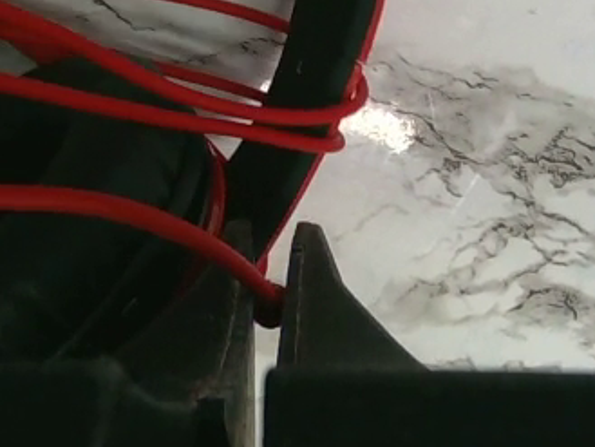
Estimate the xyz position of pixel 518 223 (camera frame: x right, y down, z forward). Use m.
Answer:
(0.070, 0.000, 0.225)

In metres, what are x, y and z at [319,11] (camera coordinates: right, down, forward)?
(0.005, -0.048, 0.156)

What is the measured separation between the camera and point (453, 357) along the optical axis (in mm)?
252

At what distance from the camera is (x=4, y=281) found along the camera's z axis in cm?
12.1

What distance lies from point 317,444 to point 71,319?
0.101 m

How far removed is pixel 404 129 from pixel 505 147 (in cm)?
3.3

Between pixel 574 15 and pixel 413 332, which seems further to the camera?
pixel 413 332

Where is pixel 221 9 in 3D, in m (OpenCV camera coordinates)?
(-0.019, -0.052, 0.170)

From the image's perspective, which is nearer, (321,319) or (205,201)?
(321,319)

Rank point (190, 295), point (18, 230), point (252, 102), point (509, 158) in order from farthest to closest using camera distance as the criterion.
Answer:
point (509, 158)
point (252, 102)
point (18, 230)
point (190, 295)

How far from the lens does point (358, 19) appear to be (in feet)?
0.505

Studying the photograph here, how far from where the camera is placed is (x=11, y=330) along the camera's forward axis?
0.120 metres

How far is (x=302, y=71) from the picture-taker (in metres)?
0.158

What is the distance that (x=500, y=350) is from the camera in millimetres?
254

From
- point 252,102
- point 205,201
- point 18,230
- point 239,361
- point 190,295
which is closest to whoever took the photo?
point 239,361

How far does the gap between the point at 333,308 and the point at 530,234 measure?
0.149 metres

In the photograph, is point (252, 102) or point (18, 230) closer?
point (18, 230)

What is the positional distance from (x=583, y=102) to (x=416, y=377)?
0.192m

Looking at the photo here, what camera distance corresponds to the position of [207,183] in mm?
149

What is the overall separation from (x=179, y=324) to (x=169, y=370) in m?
0.015

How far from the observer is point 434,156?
206 mm

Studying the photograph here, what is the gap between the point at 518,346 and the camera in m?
0.255

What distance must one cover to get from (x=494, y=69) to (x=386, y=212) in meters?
0.052
